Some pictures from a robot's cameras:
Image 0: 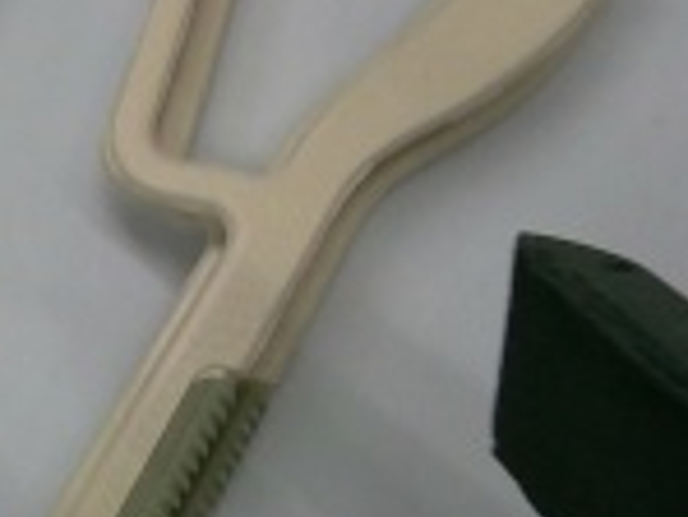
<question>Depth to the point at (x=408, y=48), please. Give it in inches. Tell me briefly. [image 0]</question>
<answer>Looks like 7 inches.</answer>
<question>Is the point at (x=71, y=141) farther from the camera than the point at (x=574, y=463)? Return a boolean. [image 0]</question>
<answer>True</answer>
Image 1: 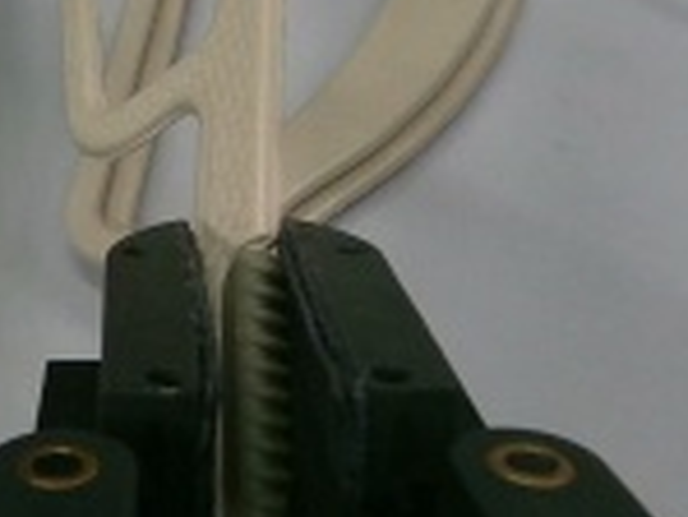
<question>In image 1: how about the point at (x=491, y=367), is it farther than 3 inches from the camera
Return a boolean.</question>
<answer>True</answer>
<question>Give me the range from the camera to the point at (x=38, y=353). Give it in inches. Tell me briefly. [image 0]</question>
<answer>Approximately 6 inches.</answer>
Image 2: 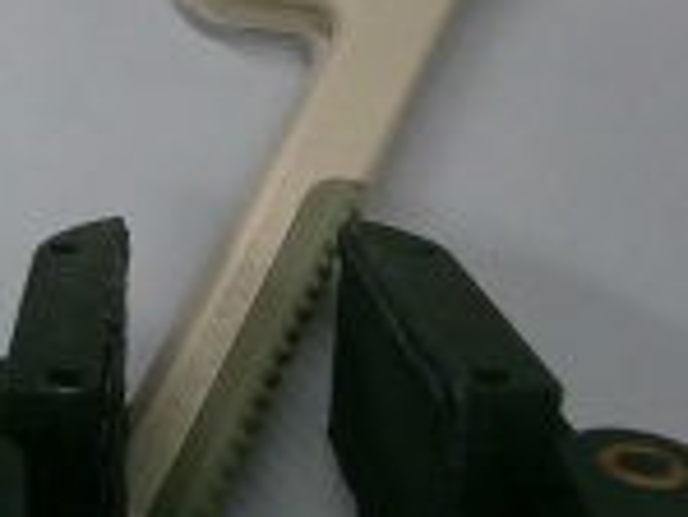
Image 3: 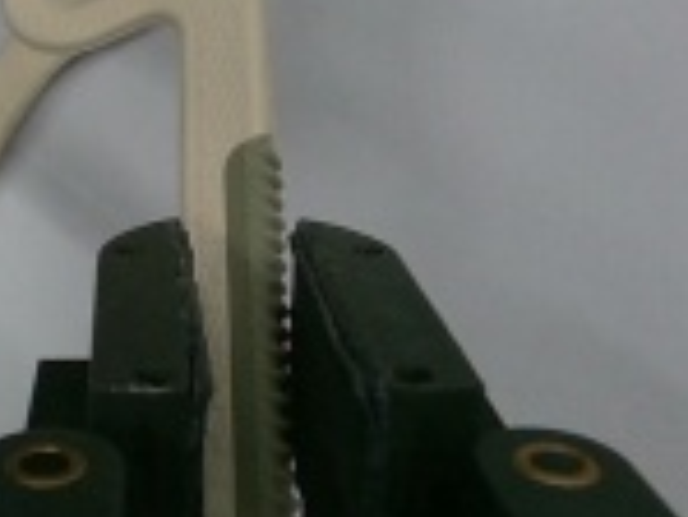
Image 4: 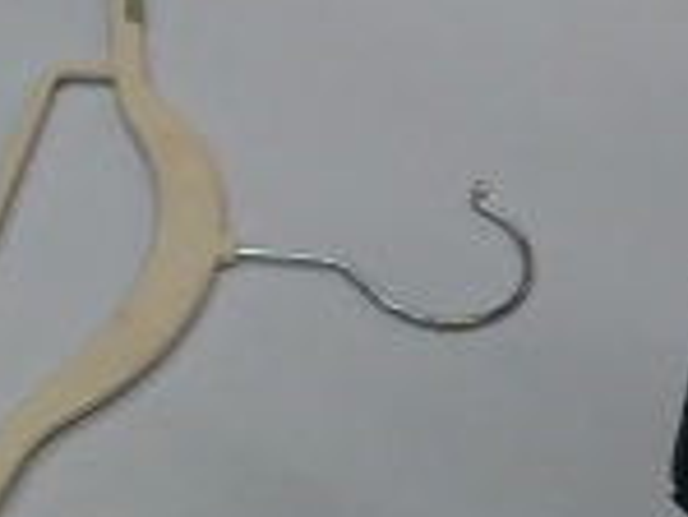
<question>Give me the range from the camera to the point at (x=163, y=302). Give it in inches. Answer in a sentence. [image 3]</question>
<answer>The point at (x=163, y=302) sits about 3 inches away.</answer>
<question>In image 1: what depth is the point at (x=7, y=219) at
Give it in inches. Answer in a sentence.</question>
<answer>Its depth is about 7 inches.</answer>
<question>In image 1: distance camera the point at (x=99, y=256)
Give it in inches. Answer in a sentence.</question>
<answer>The camera is 7 inches from the point at (x=99, y=256).</answer>
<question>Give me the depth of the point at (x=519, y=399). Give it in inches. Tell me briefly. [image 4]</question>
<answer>Roughly 10 inches from the viewpoint.</answer>
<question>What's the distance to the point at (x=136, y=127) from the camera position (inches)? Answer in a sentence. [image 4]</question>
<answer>It's about 12 inches away.</answer>
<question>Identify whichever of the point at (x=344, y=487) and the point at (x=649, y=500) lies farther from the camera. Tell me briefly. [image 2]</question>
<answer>the point at (x=344, y=487)</answer>
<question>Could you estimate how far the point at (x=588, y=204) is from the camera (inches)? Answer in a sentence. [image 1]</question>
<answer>I'd estimate 7 inches.</answer>
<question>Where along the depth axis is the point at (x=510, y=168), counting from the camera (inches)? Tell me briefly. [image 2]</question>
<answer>Somewhere near 5 inches.</answer>
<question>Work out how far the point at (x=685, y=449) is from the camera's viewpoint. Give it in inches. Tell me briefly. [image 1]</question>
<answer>Somewhere near 6 inches.</answer>
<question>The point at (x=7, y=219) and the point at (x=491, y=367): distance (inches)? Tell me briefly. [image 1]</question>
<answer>Close to 4 inches.</answer>
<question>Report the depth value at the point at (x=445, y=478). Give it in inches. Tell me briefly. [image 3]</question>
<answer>3 inches or so.</answer>
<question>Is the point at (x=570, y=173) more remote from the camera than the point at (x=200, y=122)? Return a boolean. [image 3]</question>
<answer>True</answer>
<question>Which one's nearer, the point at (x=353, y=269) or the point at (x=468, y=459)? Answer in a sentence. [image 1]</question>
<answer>It's the point at (x=468, y=459).</answer>
